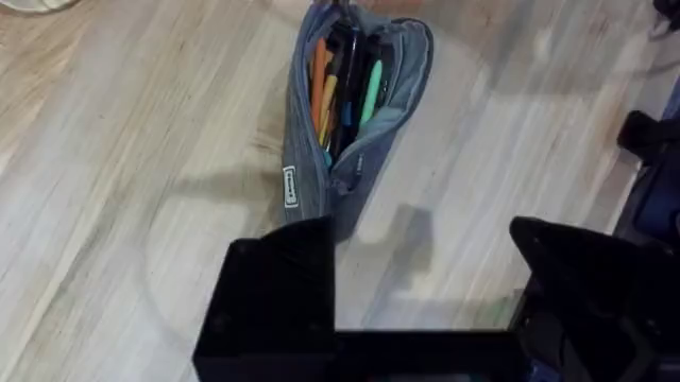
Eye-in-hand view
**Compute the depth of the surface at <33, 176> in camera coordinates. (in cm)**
approx. 35.7 cm

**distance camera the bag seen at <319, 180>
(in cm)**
approx. 31.9 cm

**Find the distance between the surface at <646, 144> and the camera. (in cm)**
approx. 42.8 cm

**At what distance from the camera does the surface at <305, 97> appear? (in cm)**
approx. 32.5 cm

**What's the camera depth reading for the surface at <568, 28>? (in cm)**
approx. 44.0 cm

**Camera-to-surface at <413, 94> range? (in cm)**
approx. 34.6 cm

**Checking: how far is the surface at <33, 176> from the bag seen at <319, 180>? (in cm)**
approx. 26.8 cm

